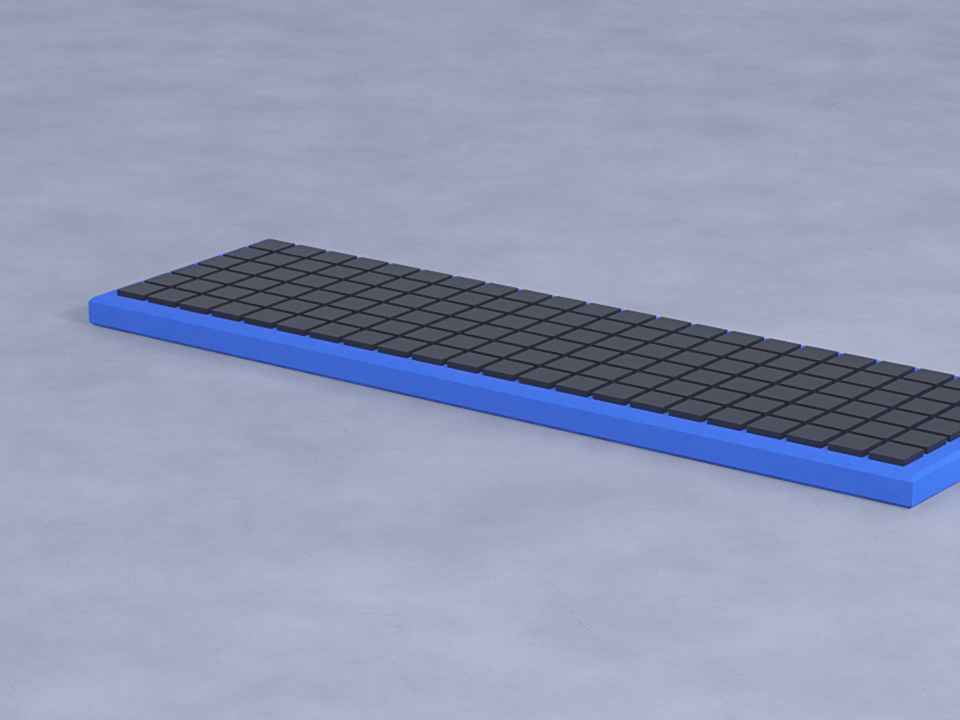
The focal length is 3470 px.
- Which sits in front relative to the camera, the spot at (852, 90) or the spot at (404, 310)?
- The spot at (404, 310)
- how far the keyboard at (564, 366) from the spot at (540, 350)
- Approx. 0.1 ft
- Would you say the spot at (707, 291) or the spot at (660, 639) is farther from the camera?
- The spot at (707, 291)
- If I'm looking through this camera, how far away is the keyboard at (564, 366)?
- Approx. 4.9 ft
